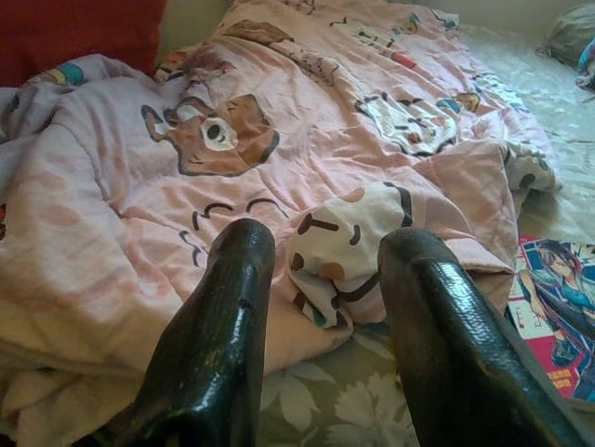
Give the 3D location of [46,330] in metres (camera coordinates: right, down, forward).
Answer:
(-0.158, 0.066, 0.233)

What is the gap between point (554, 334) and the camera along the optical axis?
1.171 feet

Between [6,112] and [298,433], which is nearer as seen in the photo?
[298,433]

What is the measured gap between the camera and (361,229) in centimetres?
28.8

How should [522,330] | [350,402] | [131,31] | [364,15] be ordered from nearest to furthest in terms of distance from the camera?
[350,402]
[522,330]
[131,31]
[364,15]

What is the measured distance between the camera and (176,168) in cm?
41.6

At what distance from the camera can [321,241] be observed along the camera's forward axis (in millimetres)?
283

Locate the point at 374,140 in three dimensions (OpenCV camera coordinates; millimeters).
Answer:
(114, -126, 552)

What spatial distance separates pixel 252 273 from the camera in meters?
0.075

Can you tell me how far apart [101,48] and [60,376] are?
18.95 inches

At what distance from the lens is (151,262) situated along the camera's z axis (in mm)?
293

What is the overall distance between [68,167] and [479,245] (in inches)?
13.81

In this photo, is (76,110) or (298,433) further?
(76,110)

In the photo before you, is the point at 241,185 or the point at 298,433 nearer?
the point at 298,433

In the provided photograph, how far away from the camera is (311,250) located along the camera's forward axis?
0.284 m

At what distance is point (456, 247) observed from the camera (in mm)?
309

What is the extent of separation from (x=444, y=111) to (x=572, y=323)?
46.8 centimetres

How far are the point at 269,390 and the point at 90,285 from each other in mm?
164

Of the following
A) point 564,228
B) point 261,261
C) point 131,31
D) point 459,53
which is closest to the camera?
point 261,261

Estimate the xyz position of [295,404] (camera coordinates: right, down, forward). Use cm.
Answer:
(-0.2, 15.1, 31.3)

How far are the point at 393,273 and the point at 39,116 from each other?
1.275 feet

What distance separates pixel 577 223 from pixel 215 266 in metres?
0.616

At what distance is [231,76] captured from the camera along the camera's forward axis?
0.626 metres
